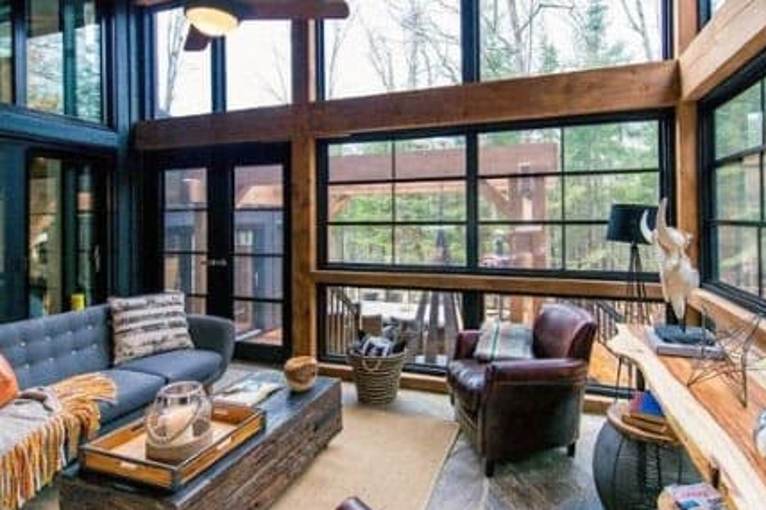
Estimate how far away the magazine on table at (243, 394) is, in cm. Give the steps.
Edge pixels: (213, 399), (282, 385)
Physical size: about 39.6 cm
Size in pixels = sqrt((282 - 213)^2 + (399 - 385)^2) = 70 px
Focal length: about 470 px
Depth = focal length * physical size / size in pixels = 470 * 39.6 / 70 = 265.9 cm
